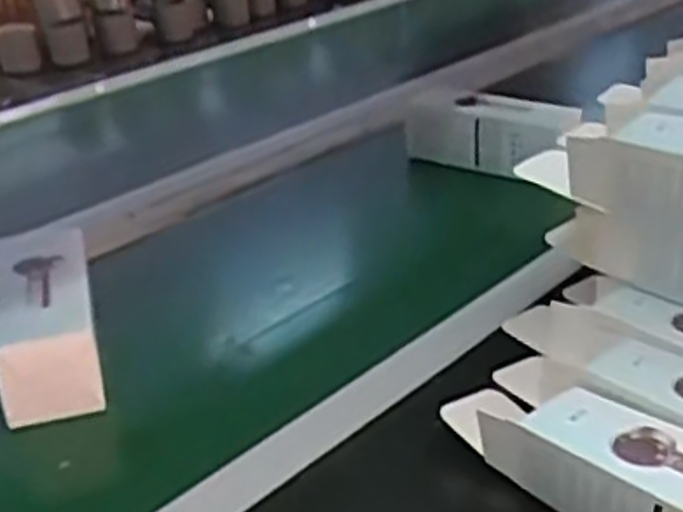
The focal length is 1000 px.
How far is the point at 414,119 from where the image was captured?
38.63 inches

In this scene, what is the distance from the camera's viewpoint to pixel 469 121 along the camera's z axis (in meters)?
0.943

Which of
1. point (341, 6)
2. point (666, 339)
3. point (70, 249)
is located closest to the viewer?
point (666, 339)

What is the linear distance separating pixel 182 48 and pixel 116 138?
0.166m

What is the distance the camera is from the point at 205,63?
4.721 ft

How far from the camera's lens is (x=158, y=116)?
1438 mm

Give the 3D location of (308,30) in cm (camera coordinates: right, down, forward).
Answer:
(-4.9, -33.5, 149.5)

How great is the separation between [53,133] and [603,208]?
0.963 m

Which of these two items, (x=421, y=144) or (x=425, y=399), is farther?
(x=421, y=144)

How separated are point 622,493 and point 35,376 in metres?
0.356

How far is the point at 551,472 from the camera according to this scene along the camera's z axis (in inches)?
19.52

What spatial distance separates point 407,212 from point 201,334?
0.285 metres

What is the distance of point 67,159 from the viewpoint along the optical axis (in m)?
1.384

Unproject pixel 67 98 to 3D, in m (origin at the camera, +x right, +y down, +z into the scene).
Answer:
(-0.363, -0.209, 1.354)

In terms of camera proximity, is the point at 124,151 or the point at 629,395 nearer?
the point at 629,395

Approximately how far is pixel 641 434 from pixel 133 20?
112.8cm

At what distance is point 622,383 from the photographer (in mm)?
519

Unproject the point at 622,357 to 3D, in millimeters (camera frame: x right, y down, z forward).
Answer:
(155, 56, 539)

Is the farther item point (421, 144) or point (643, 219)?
point (421, 144)

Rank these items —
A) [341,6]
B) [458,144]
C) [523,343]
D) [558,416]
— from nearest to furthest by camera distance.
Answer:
[558,416]
[523,343]
[458,144]
[341,6]

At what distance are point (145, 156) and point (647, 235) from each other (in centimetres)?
99.7

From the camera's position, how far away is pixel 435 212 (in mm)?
994

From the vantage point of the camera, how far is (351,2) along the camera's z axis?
65.94 inches
